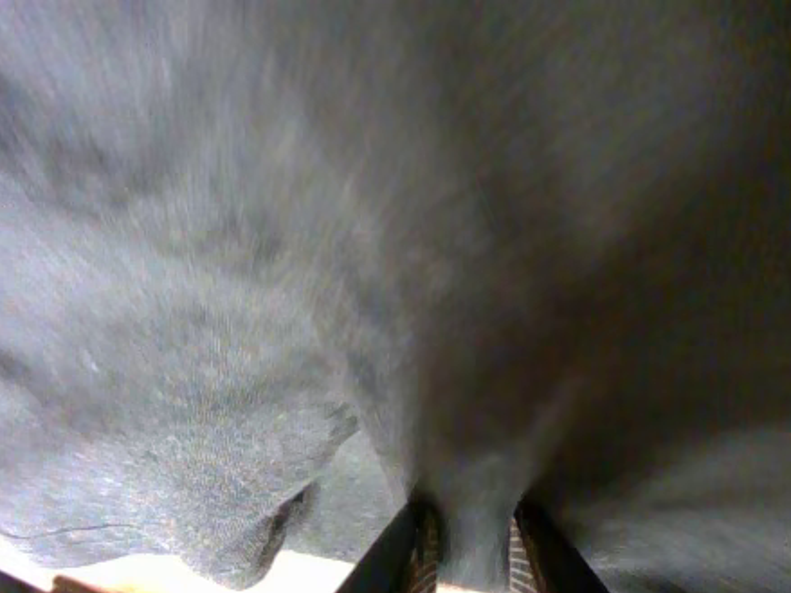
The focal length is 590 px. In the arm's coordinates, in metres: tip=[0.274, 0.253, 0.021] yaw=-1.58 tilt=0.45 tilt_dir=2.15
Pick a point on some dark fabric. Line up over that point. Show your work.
Dark fabric: pixel (602, 246)
Where the gripper would land: (507, 455)
Error right in the picture ≈ 0.011 m
Error up in the picture ≈ 0.046 m
Picture right, in the arm's axes = (cos(yaw), sin(yaw)) = (cos(-1.58), sin(-1.58)) = (-0.009, -1.000)
Picture up, in the arm's axes = (-sin(yaw), cos(yaw)) = (1.000, -0.009)
Move = error right × picture right + error up × picture up = 0.011 × (-0.009, -1.000) + 0.046 × (1.000, -0.009) = (0.046, -0.011) m
New position = tip + move = (0.274, 0.253) + (0.046, -0.011) = (0.320, 0.242) m
Length of the move = √(0.046² + (-0.011)²) = 0.047 m
Lined up already (within 0.02 m)? 0.047 ≥ 0.02, so no
